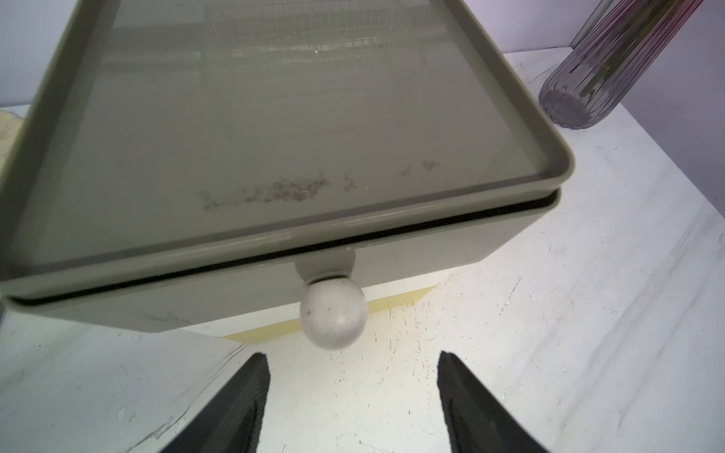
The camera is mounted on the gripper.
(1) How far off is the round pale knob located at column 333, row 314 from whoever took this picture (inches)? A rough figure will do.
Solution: Roughly 4 in.
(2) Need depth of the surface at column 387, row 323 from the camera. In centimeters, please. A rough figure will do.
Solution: Depth: 27 cm.
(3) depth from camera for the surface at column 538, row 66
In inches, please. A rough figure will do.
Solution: Approximately 19 in.
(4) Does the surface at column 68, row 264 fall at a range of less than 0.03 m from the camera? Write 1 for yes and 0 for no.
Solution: 0
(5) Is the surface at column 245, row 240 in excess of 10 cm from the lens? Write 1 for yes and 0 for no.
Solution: 0
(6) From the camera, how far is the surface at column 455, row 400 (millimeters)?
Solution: I'd say 82 mm.
